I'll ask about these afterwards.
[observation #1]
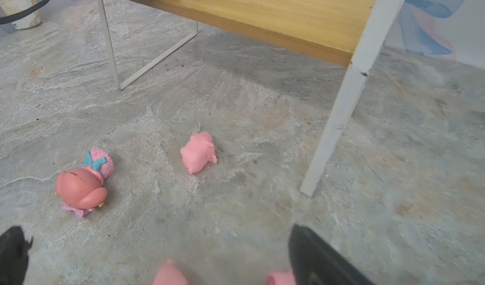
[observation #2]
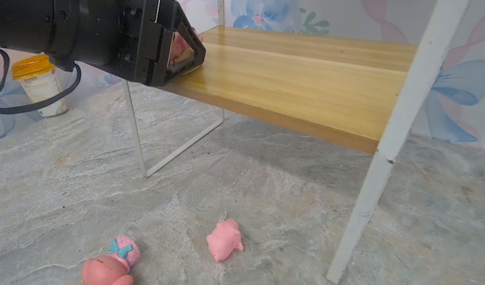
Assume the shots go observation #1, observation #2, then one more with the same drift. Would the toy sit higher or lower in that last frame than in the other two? Lower
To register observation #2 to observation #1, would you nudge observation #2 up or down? Up
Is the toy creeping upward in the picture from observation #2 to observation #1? Yes
